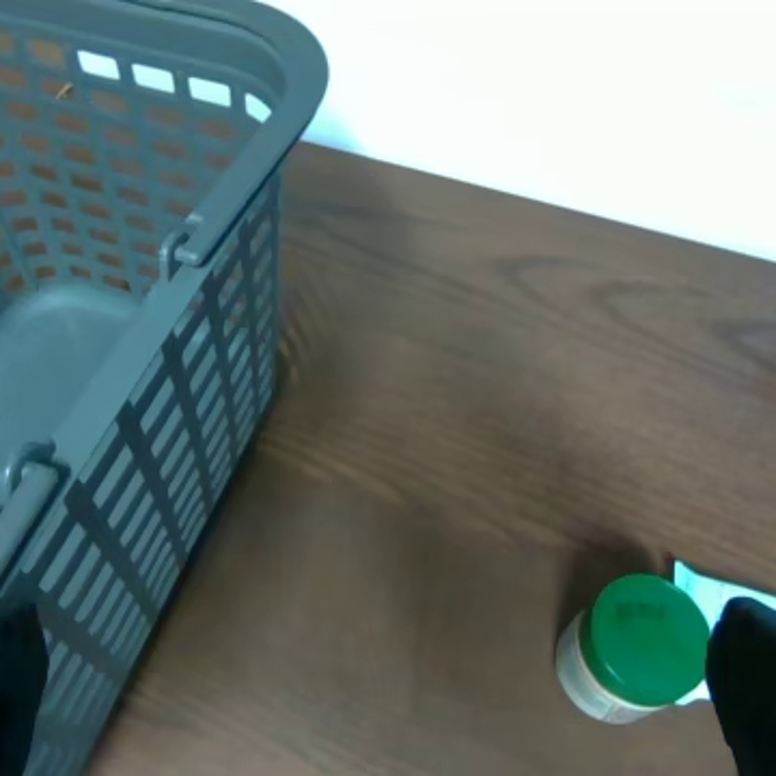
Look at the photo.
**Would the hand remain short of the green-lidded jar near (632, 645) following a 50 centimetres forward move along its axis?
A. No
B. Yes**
A

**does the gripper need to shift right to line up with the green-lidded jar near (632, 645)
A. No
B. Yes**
B

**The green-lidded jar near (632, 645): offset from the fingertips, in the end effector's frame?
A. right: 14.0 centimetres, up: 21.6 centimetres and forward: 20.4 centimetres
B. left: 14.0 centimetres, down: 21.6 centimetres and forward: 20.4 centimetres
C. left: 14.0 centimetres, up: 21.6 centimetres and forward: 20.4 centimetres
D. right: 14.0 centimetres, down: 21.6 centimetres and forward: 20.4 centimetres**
D

